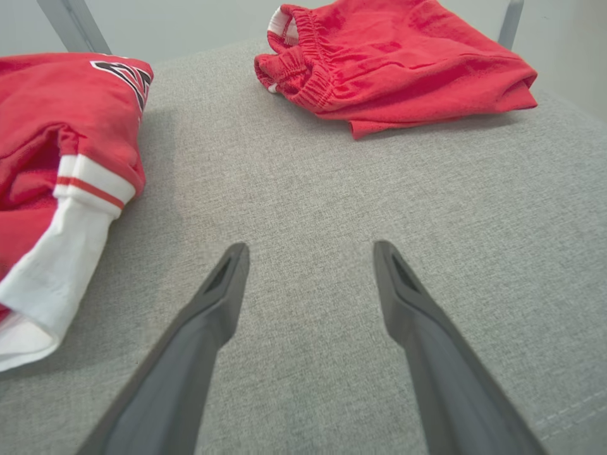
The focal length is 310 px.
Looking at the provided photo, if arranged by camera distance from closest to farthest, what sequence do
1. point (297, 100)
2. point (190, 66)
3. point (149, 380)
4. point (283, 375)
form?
point (149, 380)
point (283, 375)
point (297, 100)
point (190, 66)

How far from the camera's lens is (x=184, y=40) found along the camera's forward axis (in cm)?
61.1

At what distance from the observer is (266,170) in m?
0.21

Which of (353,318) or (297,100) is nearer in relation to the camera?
(353,318)

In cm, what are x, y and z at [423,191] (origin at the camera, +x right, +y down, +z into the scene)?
(7.4, -2.2, 19.2)

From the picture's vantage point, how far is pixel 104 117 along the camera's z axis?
0.549ft

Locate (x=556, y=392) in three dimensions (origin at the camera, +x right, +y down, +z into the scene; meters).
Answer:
(0.110, 0.072, 0.132)

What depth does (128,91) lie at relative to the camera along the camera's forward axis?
19.4 cm

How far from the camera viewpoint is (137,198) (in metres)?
0.20

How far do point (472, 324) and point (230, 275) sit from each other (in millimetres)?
121

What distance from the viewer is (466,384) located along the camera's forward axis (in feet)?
0.20

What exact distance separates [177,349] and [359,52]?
0.26 metres

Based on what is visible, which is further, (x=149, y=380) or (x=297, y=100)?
(x=297, y=100)

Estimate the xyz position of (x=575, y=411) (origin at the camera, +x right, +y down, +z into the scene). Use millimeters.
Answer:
(116, 79, 128)

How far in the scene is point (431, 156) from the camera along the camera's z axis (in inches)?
8.21

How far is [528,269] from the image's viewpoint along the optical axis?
16.2 centimetres

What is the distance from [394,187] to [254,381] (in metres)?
0.14

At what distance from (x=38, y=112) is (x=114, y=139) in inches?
1.57

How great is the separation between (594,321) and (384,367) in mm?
106

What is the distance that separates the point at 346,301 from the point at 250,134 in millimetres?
146

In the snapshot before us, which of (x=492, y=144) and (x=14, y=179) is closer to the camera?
(x=14, y=179)

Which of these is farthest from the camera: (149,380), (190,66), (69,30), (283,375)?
(69,30)

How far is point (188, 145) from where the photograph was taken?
9.09 inches
